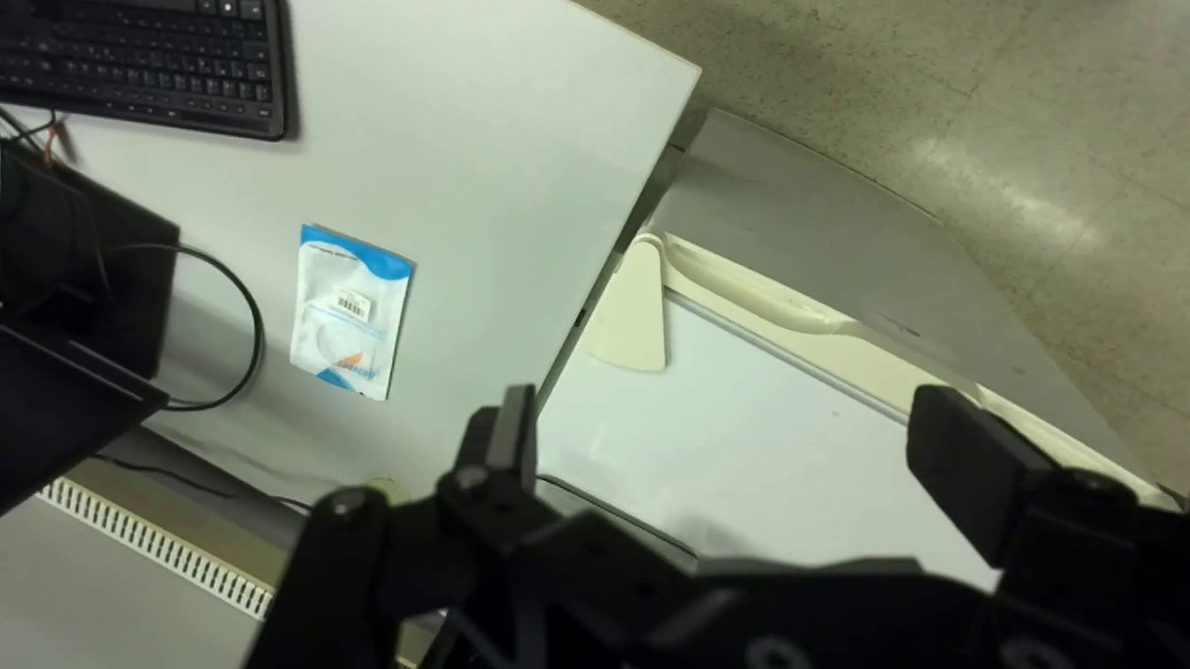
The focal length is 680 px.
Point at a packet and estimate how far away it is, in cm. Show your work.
Location: (349, 316)
Opposite edges: (295, 302), (401, 324)
Apparent span = sqrt((401 - 295)^2 + (324 - 302)^2) = 108 px
Real span: about 12.2 cm
Depth = focal length * real span / apparent span = 680 * 12.2 / 108 = 76.8 cm
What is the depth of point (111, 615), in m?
0.744
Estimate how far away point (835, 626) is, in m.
0.086
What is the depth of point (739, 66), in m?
1.182
